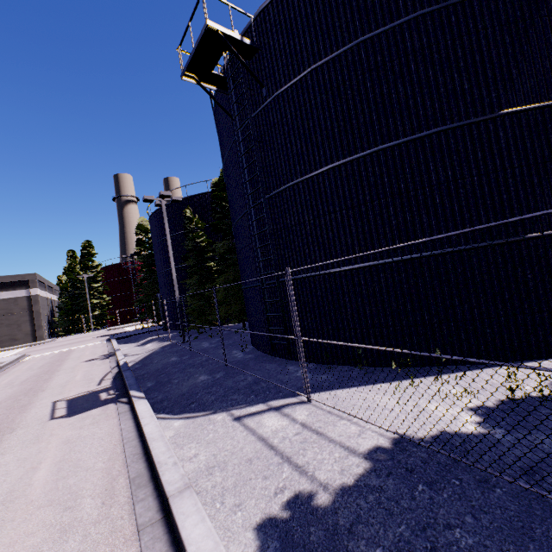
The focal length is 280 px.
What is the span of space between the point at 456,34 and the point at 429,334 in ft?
25.3

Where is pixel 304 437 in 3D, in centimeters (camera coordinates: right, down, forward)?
(52, 302, 515)

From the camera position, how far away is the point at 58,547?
3627 millimetres

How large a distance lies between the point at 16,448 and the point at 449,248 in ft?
39.3

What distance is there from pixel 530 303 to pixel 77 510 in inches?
394

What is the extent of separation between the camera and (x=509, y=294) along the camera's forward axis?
6.78 meters

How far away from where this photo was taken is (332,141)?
8250 millimetres

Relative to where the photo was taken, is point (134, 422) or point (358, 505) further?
point (134, 422)

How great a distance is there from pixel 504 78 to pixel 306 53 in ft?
17.6

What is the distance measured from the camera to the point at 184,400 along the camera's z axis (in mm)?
8461

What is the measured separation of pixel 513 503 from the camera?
305cm

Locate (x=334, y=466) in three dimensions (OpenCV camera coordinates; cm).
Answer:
(89, 292, 424)

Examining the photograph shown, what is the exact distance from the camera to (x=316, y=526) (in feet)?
11.2

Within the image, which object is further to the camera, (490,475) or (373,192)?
(373,192)

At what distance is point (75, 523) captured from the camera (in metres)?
4.00

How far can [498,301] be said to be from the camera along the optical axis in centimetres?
683

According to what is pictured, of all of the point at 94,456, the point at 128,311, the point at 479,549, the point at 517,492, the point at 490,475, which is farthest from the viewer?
the point at 128,311

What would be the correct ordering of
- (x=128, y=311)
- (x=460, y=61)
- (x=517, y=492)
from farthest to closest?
1. (x=128, y=311)
2. (x=460, y=61)
3. (x=517, y=492)

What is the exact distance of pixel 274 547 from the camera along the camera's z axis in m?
3.34

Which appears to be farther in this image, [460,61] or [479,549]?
[460,61]

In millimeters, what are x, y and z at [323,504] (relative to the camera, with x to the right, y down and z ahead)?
(637, 3033, 3670)

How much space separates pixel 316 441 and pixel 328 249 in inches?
209

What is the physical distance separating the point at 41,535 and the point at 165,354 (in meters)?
12.1
